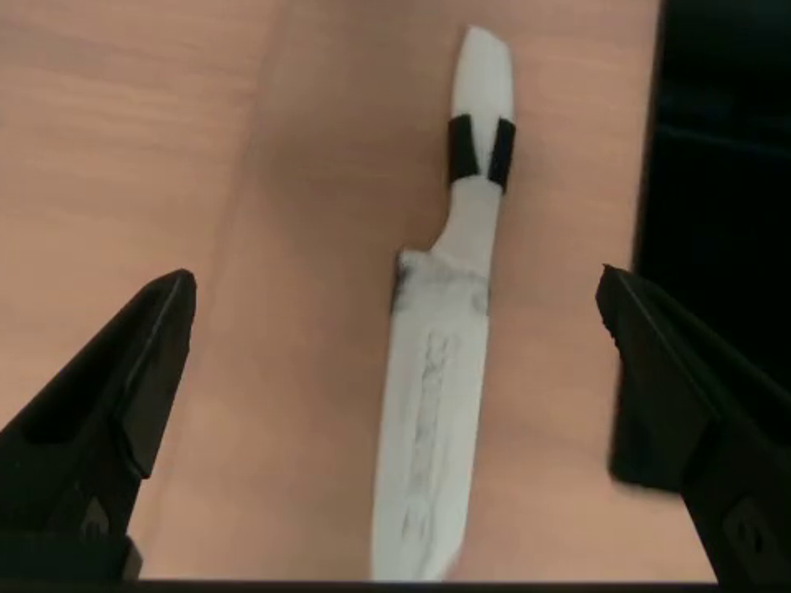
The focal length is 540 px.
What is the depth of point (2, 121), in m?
0.28
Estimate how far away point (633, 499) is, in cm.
24.8
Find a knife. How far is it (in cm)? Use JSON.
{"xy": [444, 387], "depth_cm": 24.5}
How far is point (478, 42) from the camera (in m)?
0.28
